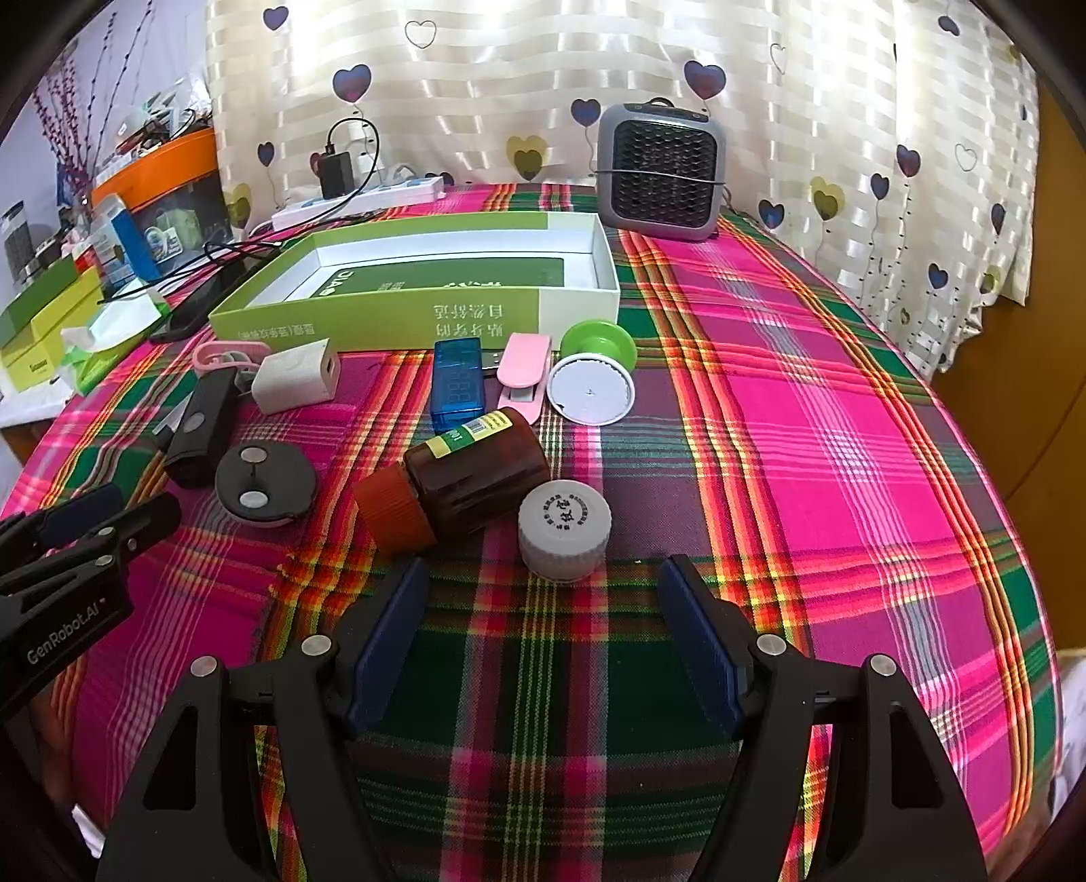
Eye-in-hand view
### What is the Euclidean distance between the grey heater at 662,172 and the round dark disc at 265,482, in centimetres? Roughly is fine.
37 centimetres

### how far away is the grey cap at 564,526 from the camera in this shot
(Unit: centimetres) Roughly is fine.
11 centimetres

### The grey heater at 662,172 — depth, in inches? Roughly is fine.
12 inches

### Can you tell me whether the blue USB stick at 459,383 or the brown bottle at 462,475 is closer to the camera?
The brown bottle

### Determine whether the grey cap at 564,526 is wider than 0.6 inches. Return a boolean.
True

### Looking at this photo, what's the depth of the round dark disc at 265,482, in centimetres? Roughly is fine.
13 centimetres

